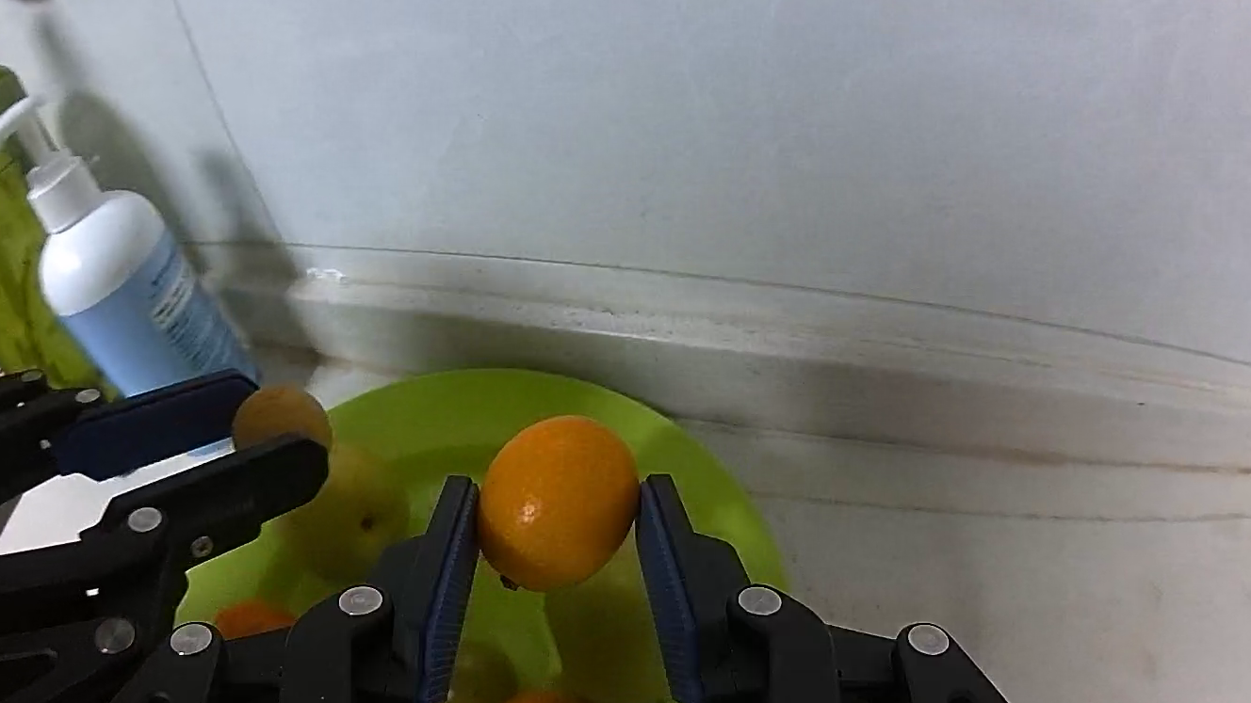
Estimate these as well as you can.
If this photo were mirrored left to right, would the green apple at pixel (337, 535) end up on the left half?
no

Camera's view: is leftward or rightward the way to push the orange at pixel (557, 509) so it ends up touching the green apple?
leftward

Measuring how far the soap bottle at pixel (117, 276) is from the orange at pixel (557, 509), with the tape's end hooked on the orange at pixel (557, 509), which way does the tape run across the photo: left or right?
left

With y pointing up, when moving the mouse from the green apple to the soap bottle at pixel (117, 276), is the vertical offset positive or negative?
positive

